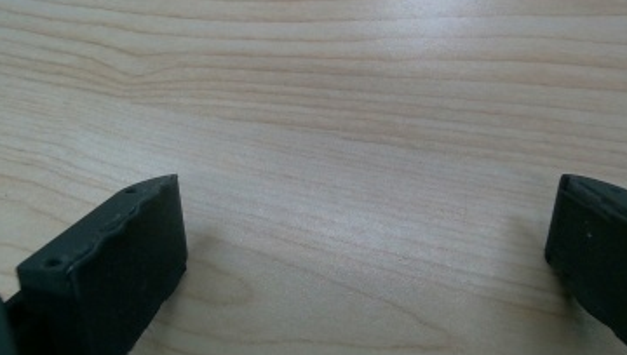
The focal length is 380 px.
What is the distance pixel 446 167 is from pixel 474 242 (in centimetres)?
2.2

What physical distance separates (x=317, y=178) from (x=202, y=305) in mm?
44

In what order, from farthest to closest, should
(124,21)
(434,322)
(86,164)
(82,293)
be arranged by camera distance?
(124,21) > (86,164) > (434,322) > (82,293)

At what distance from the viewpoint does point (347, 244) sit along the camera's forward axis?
10.0 cm

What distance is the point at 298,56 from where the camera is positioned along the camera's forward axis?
0.416 feet

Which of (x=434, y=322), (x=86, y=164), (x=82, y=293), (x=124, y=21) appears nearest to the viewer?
(x=82, y=293)

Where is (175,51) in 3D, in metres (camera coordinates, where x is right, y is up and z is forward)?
(-0.047, 0.043, 0.130)

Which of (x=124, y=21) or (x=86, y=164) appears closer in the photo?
(x=86, y=164)

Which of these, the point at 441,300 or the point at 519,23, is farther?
the point at 519,23

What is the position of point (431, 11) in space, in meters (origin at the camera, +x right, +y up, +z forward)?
(0.043, 0.061, 0.133)

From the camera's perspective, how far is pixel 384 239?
0.327ft

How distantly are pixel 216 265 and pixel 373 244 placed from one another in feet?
0.134

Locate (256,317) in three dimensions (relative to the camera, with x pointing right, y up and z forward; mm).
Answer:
(-14, -34, 94)

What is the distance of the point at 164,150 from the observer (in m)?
0.114

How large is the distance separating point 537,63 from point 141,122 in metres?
0.130

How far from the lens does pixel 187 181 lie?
11.0 centimetres

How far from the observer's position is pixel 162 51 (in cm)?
13.0

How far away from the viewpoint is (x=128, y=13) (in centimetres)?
13.9

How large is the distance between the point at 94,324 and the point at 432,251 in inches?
2.94

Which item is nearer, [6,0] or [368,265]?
[368,265]

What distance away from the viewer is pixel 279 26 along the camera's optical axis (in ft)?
0.436

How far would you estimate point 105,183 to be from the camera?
110 millimetres
